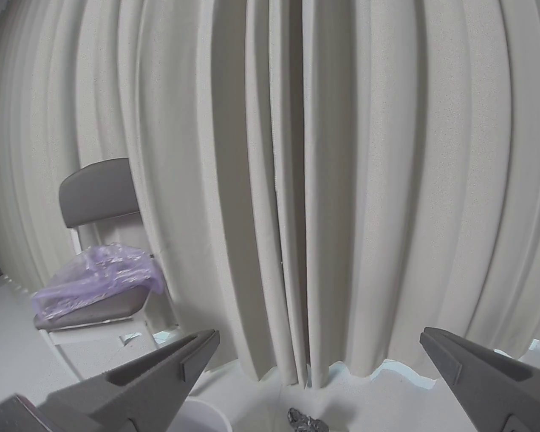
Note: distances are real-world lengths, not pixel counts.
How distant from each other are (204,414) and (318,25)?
0.910 metres

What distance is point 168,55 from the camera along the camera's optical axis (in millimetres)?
490

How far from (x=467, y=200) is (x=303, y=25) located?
522 mm

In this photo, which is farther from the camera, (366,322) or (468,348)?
(366,322)

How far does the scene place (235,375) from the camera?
2.408 feet

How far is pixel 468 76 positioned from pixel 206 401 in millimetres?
1210

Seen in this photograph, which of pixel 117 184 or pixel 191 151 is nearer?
pixel 191 151

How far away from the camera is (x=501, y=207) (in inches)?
12.74

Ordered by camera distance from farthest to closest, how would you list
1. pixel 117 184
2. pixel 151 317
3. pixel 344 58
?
pixel 151 317 → pixel 117 184 → pixel 344 58

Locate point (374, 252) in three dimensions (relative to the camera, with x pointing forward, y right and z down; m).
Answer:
(0.483, 0.249, 0.089)

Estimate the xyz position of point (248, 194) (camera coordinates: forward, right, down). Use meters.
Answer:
(0.546, -0.054, -0.052)

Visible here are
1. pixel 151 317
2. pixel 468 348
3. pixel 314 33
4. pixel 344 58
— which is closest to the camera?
pixel 468 348

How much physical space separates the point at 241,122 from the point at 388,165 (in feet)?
1.105

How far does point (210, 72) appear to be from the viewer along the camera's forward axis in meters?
0.422

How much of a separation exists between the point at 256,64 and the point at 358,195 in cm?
36.6

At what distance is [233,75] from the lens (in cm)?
43.9

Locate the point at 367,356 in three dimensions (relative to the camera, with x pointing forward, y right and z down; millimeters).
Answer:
(585, 299, 459)

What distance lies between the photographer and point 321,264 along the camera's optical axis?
0.481 meters

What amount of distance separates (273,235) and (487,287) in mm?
623

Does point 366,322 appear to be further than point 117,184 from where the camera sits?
No

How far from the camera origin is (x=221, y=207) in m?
0.508

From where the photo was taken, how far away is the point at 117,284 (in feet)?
1.828

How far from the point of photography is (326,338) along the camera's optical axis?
567 mm
